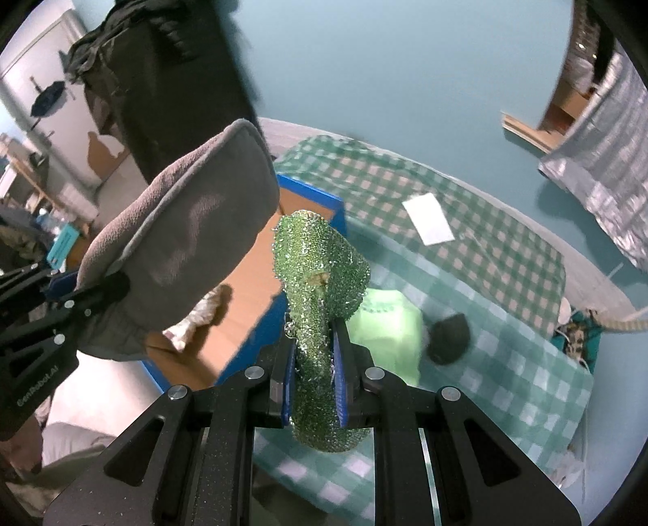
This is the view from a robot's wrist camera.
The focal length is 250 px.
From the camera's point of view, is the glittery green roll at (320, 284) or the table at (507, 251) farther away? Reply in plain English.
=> That would be the table.
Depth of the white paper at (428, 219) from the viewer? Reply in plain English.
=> Maybe 75 cm.
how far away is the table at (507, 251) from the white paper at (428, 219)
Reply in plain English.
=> They're about 31 cm apart.
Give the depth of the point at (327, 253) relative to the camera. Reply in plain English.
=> Close to 11 cm.
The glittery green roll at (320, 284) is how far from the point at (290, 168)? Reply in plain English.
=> Roughly 89 cm.
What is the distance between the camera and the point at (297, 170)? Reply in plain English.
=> Looks like 90 cm.
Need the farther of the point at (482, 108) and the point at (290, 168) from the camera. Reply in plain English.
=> It would be the point at (290, 168).
